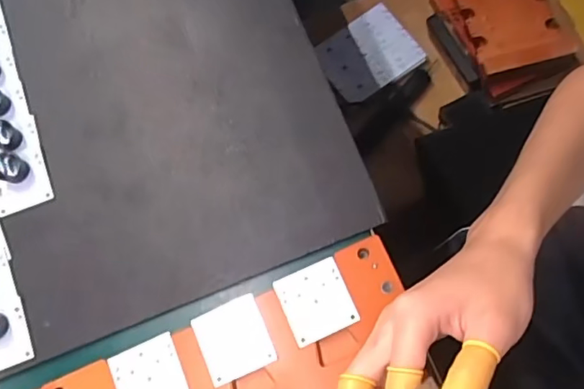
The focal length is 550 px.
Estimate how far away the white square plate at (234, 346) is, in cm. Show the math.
Opposite edges: (220, 305), (249, 374)
Real span ≈ 5.0 cm
Span in the image = sqrt((249 - 220)^2 + (374 - 305)^2) = 75 px
Depth = focal length * real span / span in the image = 550 * 5.0 / 75 = 36.7 cm
